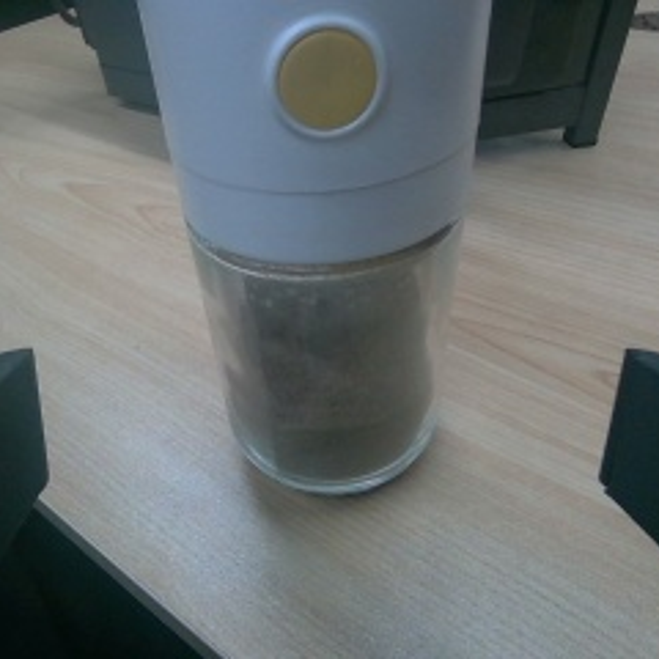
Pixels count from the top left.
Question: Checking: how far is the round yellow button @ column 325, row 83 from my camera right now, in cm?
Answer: 8.4 cm

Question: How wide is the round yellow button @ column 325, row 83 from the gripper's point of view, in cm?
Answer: 1.4 cm

